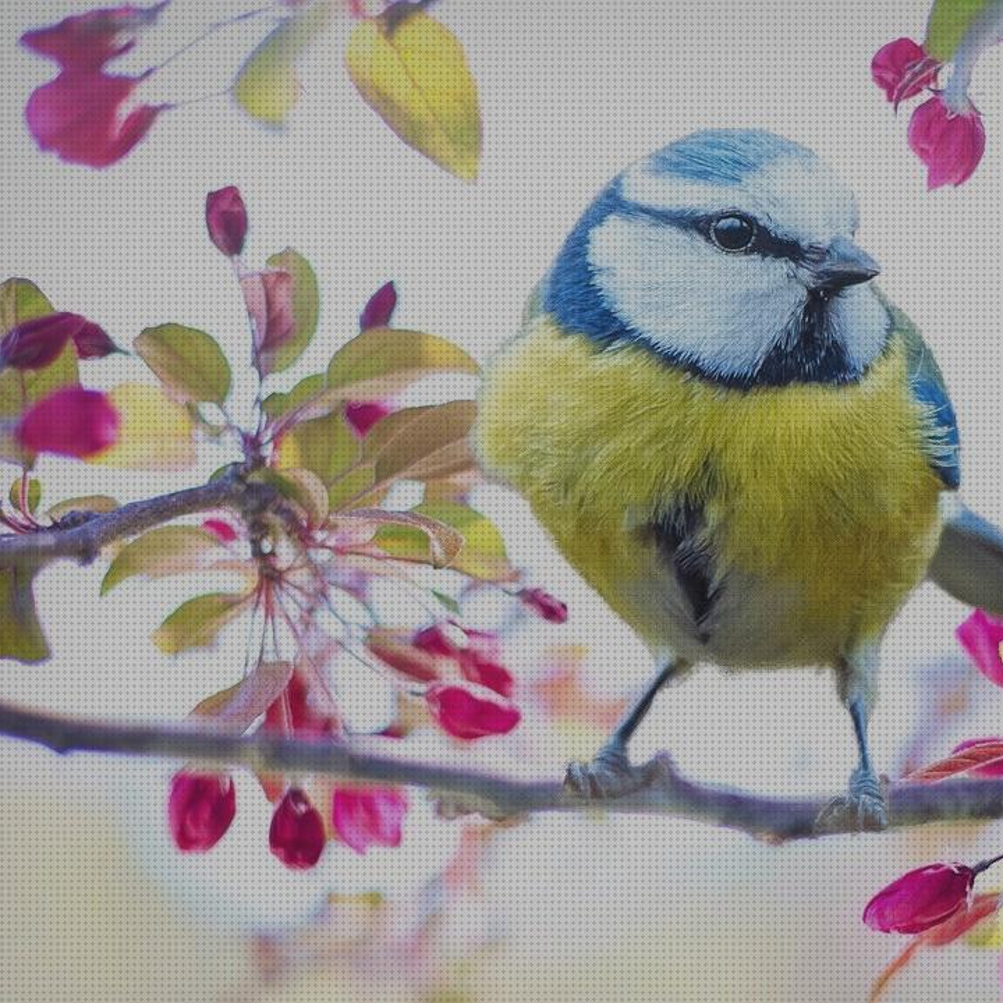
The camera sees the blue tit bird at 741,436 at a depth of 29.1 centimeters.
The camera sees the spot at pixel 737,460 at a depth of 29.1 centimeters.
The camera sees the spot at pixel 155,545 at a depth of 24.1 centimeters.
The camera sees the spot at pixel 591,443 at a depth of 29.2 centimeters.
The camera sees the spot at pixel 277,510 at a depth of 24.3 centimeters.
